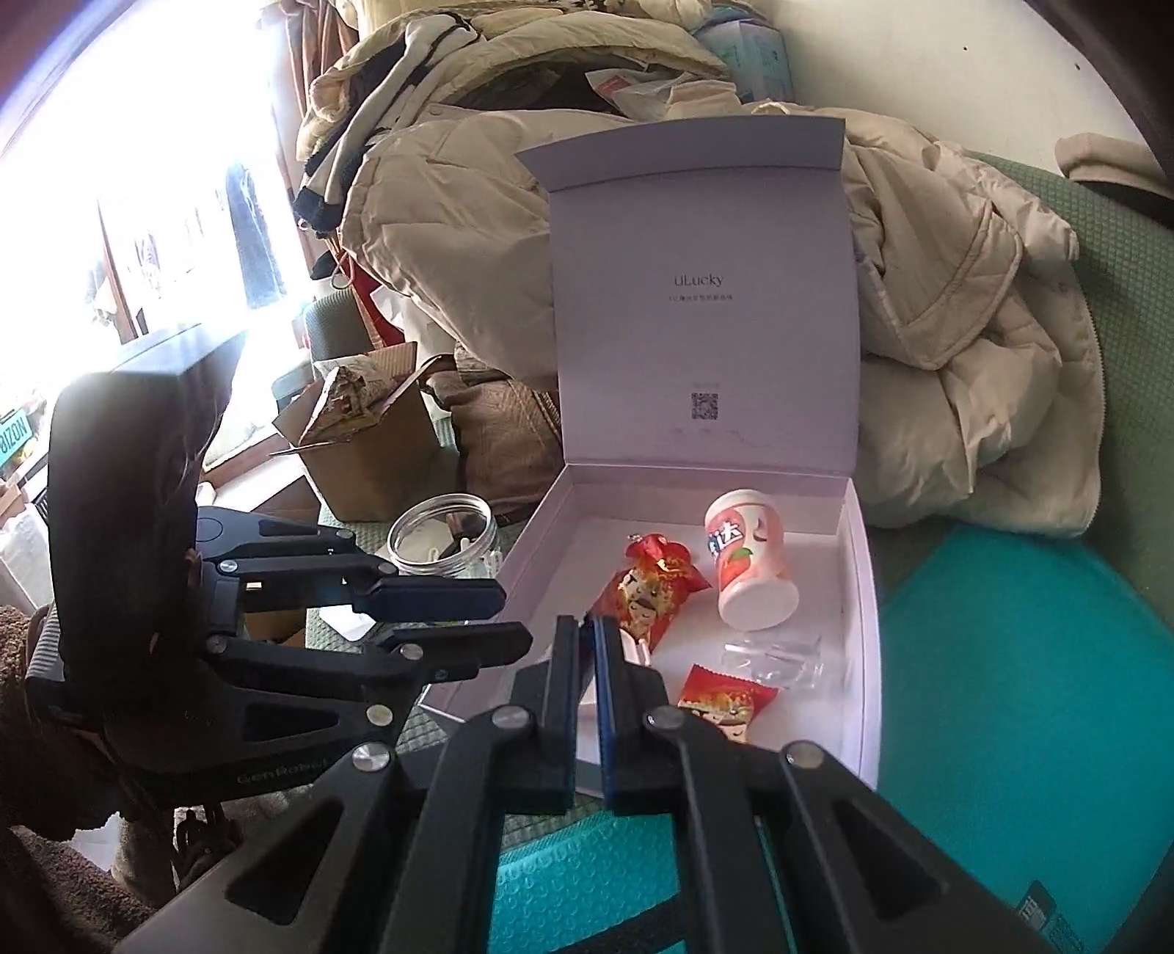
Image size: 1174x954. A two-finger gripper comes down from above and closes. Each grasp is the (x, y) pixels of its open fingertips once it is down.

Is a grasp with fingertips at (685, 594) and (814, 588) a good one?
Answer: Yes

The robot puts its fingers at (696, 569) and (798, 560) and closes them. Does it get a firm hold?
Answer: Yes

